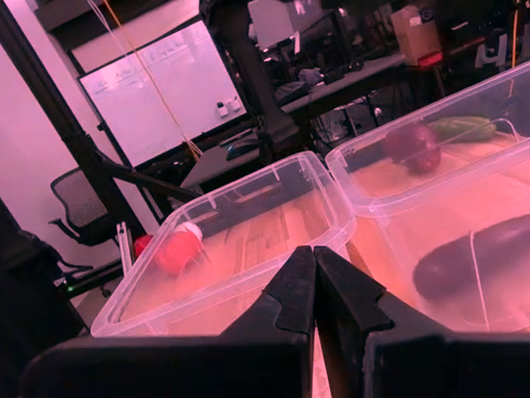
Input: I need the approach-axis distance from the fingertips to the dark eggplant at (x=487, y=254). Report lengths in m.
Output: 0.109 meters.
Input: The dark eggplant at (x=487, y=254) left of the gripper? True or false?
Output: False.
